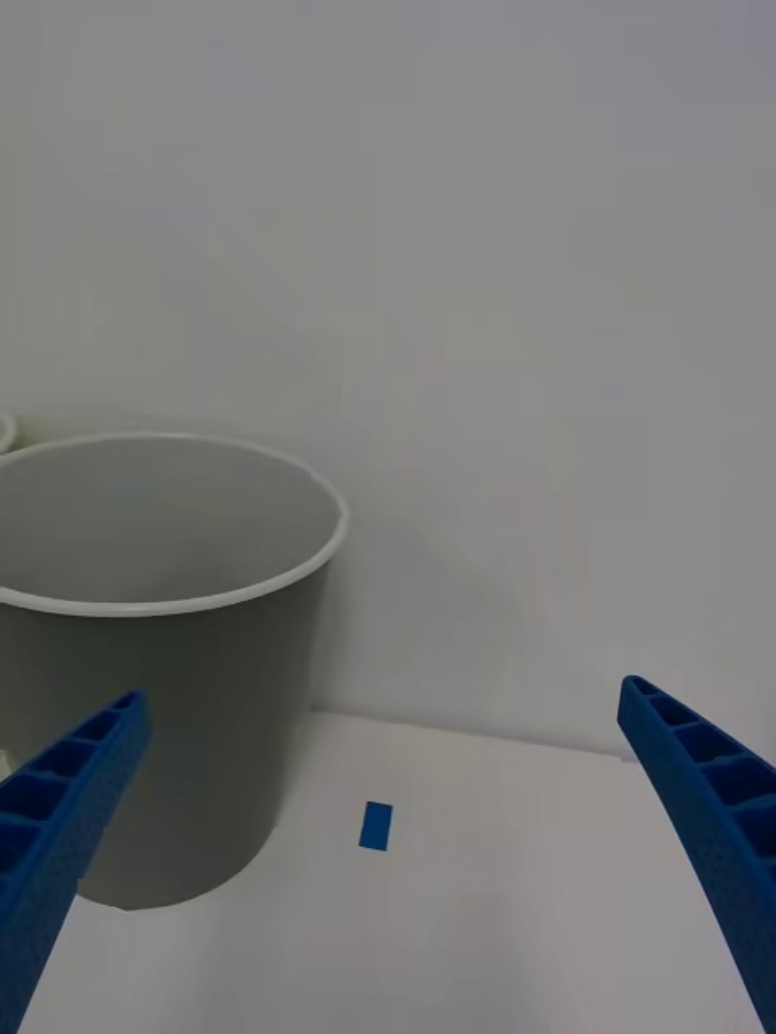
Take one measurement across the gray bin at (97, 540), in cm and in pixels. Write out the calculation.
Physical size ≈ 28.6 cm
Edge pixels: (173, 435), (173, 902)
Size in the image = 902 − 435 = 467 px
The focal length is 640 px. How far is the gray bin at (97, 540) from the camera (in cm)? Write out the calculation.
Depth = focal length × physical size / size in the image = 640 × 28.6 / 467 = 39.2 cm
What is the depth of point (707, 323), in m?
0.373
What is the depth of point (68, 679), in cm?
26.6
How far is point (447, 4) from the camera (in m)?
0.314
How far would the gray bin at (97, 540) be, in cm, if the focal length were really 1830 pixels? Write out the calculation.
Depth = focal length × physical size / size in the image = 1830 × 28.6 / 467 = 112.1 cm
